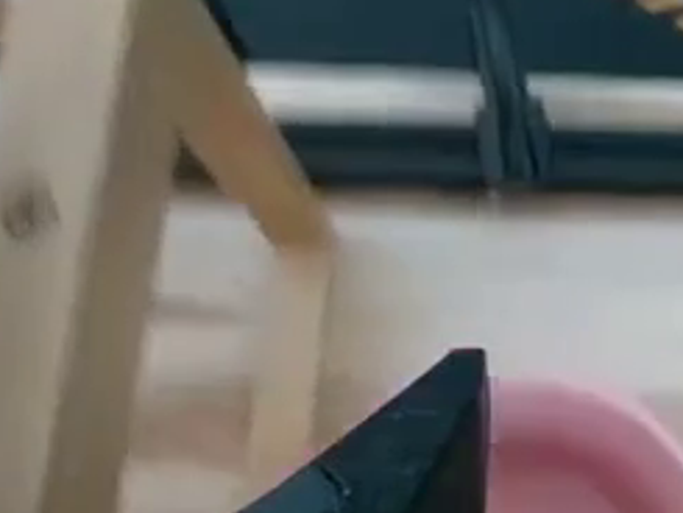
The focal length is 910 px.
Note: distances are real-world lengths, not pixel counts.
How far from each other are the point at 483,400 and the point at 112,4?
4.35 inches

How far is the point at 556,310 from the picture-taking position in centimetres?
29.7

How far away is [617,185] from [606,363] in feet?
0.196

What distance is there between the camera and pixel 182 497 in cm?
30.1

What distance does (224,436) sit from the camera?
30.4 centimetres

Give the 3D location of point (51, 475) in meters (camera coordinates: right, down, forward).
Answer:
(-0.042, 0.033, 0.149)

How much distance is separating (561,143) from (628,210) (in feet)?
0.113

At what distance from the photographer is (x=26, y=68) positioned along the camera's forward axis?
6.67 inches

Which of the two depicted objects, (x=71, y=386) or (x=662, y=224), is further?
(x=662, y=224)

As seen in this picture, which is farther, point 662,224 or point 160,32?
point 662,224

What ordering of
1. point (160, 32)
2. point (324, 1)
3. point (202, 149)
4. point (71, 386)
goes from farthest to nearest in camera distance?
point (324, 1) > point (202, 149) > point (160, 32) > point (71, 386)

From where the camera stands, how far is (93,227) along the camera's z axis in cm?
16.0

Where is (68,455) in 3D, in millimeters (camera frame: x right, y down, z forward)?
(-41, 31, 154)

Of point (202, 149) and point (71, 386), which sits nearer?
point (71, 386)

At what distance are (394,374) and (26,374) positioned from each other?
0.163m

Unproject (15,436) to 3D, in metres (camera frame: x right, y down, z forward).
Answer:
(-0.047, 0.027, 0.150)

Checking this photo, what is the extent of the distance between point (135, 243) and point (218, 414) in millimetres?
143

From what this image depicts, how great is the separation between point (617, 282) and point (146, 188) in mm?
175

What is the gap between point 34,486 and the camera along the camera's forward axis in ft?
0.482

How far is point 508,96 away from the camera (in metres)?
0.292

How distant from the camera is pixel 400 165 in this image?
301mm

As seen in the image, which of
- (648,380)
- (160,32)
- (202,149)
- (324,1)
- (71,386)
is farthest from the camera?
(324,1)

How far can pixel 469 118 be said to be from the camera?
30.7cm
